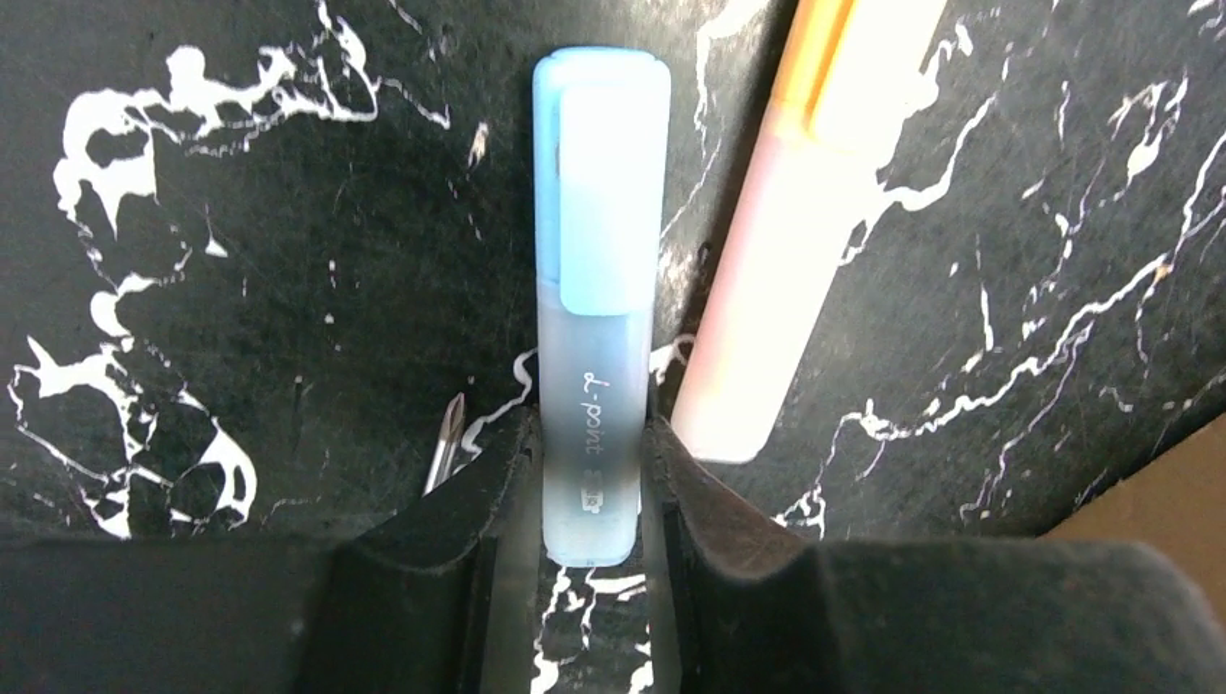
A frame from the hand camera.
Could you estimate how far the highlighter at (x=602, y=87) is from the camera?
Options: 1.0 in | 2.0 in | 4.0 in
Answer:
4.0 in
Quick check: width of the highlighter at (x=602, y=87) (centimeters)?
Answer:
2.2 cm
